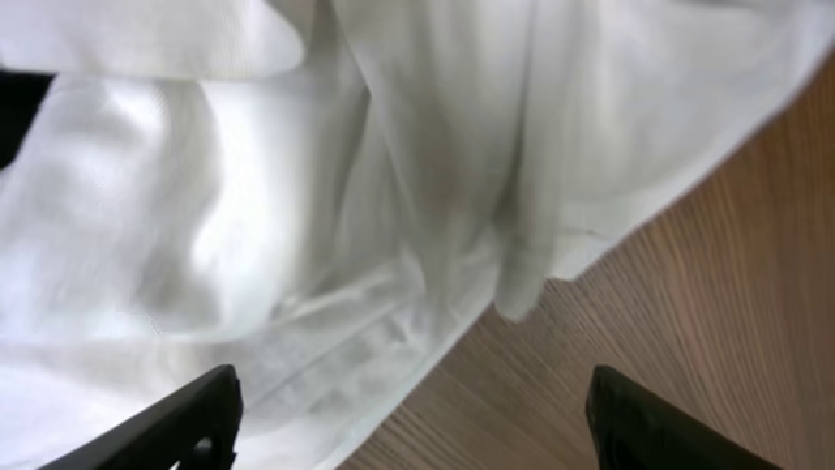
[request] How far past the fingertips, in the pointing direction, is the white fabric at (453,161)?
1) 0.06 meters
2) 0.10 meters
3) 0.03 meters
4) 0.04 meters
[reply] 1) 0.06 meters
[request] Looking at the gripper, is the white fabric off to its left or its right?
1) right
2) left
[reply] 1) right
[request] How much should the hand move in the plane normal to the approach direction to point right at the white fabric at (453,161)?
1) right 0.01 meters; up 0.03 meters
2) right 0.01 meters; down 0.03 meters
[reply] 1) right 0.01 meters; up 0.03 meters
